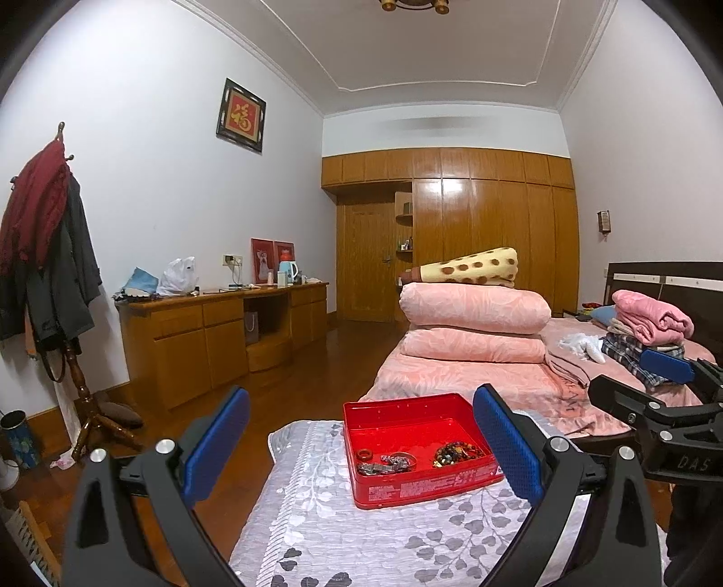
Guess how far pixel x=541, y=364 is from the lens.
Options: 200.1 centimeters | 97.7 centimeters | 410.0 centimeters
97.7 centimeters
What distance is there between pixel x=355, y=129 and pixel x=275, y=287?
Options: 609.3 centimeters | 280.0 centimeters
280.0 centimeters
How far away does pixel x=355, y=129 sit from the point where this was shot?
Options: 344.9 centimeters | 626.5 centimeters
344.9 centimeters
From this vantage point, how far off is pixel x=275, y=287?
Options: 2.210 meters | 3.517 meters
2.210 meters
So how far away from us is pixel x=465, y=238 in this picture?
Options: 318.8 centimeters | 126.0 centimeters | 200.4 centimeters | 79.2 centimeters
318.8 centimeters
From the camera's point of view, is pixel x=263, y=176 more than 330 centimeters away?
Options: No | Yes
No
